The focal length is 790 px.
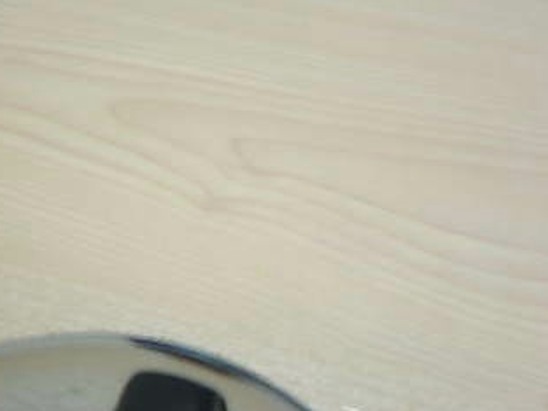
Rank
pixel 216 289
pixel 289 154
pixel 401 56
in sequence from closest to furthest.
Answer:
pixel 216 289 < pixel 289 154 < pixel 401 56

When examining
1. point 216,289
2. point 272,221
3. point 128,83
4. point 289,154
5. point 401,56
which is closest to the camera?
point 216,289

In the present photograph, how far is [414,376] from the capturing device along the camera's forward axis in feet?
0.680

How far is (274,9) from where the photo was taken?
0.356 m

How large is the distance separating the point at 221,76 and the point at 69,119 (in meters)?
0.064

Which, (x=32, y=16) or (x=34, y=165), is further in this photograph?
(x=32, y=16)

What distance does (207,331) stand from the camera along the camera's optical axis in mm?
213

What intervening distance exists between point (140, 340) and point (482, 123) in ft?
0.511

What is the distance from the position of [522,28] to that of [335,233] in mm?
159

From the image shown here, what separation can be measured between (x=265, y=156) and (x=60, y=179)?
0.229 ft

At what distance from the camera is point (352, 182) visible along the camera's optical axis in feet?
0.878

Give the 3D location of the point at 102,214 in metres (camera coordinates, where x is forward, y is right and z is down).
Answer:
(0.247, -0.054, 0.003)

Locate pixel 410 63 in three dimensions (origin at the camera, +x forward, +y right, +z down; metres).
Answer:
(0.329, 0.053, -0.055)

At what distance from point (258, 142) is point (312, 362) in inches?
3.86

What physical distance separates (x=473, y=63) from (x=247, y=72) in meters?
0.089

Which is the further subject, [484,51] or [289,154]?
[484,51]

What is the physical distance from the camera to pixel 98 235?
0.239m

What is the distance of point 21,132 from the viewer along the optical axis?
27.6 centimetres

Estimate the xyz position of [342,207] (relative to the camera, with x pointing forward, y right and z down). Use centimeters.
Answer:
(25.8, 2.1, 0.1)

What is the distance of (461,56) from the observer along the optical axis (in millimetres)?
335

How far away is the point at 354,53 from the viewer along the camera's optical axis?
33.2 cm

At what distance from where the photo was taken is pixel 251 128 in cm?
28.8

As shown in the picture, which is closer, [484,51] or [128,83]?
[128,83]
